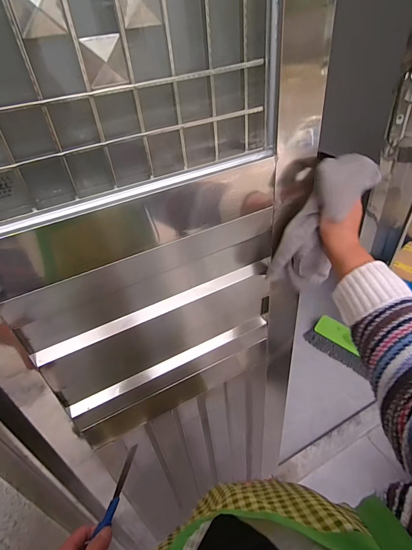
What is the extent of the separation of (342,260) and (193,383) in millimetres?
800

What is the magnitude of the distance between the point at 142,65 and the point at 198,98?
71 millimetres

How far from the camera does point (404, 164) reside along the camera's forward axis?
1481 millimetres

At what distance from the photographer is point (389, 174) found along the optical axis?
59.43 inches

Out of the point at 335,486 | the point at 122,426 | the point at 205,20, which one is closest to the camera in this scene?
the point at 205,20

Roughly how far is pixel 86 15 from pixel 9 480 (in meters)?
0.613

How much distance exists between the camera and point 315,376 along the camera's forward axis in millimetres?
1548

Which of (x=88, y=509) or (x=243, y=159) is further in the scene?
(x=88, y=509)

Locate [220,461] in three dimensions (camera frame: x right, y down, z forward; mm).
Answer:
(39, 509, 883)

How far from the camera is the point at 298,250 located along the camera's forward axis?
492mm

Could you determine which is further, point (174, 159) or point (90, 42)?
point (174, 159)

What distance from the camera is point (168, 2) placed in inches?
12.11

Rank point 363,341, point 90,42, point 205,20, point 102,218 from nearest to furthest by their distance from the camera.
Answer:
point 90,42 < point 205,20 < point 363,341 < point 102,218

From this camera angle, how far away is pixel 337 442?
128.9cm

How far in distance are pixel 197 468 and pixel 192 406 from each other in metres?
0.273

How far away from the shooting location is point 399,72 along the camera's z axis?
1291 millimetres

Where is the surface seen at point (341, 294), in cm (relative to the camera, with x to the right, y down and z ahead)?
(18.1, 2.6, 43.1)

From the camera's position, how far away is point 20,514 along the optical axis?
1.585ft

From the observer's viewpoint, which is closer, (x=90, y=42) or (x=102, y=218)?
(x=90, y=42)

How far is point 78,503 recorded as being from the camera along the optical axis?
0.626 m

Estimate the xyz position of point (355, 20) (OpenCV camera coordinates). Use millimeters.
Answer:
(587, -998, 1262)

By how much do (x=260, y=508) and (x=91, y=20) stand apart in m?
0.434

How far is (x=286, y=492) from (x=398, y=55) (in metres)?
1.584
